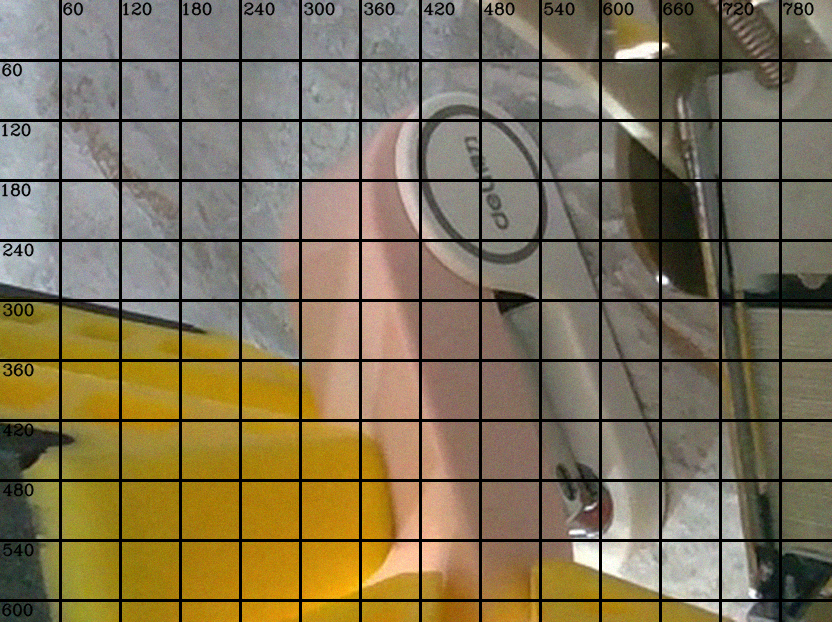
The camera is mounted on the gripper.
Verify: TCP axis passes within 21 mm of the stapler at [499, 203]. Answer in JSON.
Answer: {"estimate": false}
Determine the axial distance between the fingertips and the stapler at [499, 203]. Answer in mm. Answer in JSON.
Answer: {"estimate_mm": 29}
